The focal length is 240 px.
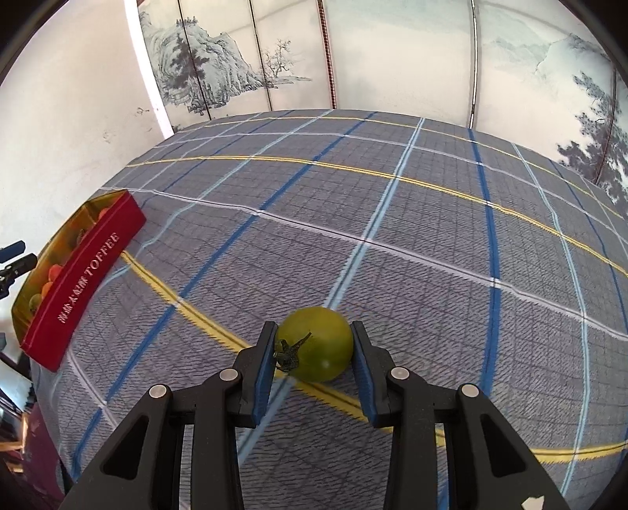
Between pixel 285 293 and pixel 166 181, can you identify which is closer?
pixel 285 293

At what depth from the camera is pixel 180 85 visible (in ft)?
3.546

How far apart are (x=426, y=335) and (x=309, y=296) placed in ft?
0.247

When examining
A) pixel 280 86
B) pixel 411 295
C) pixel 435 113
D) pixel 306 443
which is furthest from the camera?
pixel 280 86

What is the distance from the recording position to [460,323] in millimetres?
123

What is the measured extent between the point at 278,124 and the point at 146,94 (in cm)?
173.0

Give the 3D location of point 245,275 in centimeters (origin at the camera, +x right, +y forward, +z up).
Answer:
(-4.8, 17.0, -0.7)

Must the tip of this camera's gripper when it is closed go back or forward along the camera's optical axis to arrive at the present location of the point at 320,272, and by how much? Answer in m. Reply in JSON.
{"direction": "forward", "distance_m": 0.035}

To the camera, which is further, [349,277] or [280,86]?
[280,86]

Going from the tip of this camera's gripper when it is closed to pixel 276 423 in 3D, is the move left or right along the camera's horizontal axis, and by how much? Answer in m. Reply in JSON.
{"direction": "left", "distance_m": 0.019}

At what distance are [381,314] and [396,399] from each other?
0.243 ft

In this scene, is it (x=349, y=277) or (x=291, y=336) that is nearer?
(x=291, y=336)

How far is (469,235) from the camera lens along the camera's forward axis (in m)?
0.169

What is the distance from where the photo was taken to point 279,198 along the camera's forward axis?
0.231 metres

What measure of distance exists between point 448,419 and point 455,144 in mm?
386

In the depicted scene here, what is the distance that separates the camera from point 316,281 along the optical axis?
0.524 feet

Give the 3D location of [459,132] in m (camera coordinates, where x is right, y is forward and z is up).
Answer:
(0.277, 0.341, 0.253)

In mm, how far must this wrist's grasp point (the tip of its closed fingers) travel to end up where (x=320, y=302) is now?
24

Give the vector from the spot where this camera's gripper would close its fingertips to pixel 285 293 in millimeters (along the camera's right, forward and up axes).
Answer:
(-19, 27, 19)

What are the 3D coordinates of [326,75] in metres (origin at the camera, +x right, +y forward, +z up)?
(0.051, 0.679, 0.700)

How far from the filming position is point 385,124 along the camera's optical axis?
0.369 meters

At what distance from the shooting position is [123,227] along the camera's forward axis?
0.218 meters

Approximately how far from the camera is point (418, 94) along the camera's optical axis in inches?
22.88

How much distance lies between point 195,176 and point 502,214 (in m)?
0.397

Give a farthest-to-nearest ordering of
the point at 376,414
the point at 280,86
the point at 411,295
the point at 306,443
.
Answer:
the point at 280,86 → the point at 411,295 → the point at 306,443 → the point at 376,414

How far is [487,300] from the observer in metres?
0.129

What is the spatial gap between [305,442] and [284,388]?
1.25 inches
